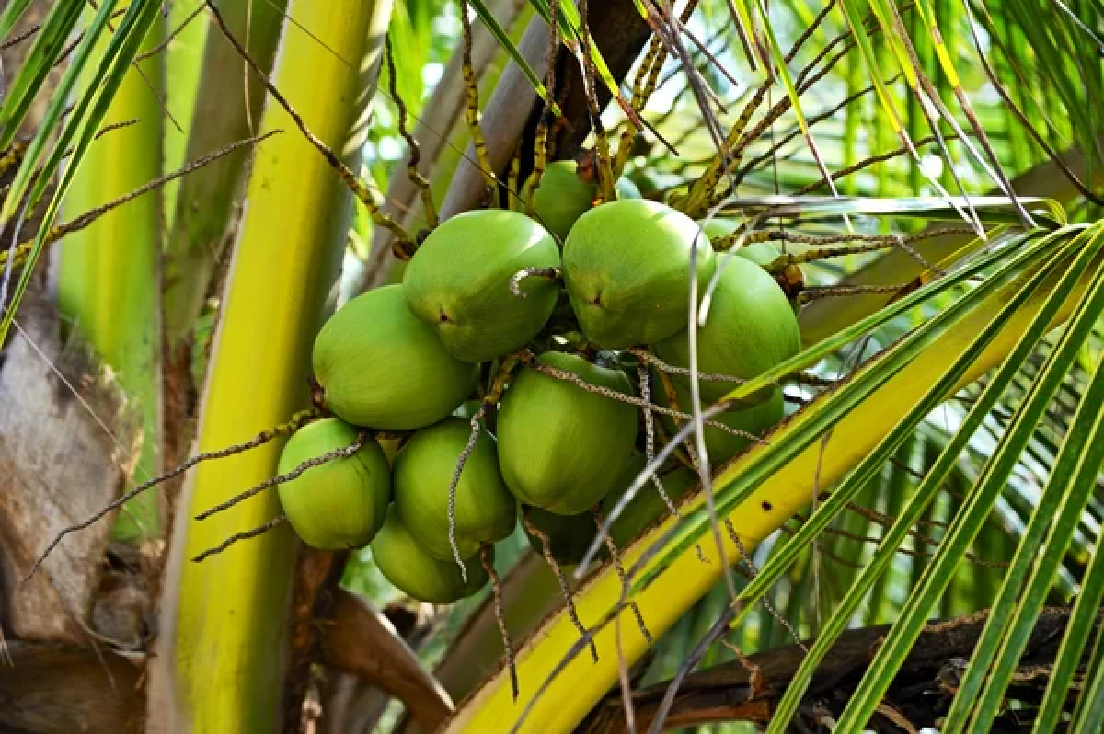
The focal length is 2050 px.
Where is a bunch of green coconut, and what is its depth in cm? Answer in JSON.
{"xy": [534, 409], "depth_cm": 243.3}
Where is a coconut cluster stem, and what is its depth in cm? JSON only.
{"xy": [628, 398], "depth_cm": 225.6}
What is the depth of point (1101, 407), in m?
1.951
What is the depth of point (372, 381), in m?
2.488
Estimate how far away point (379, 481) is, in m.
2.561
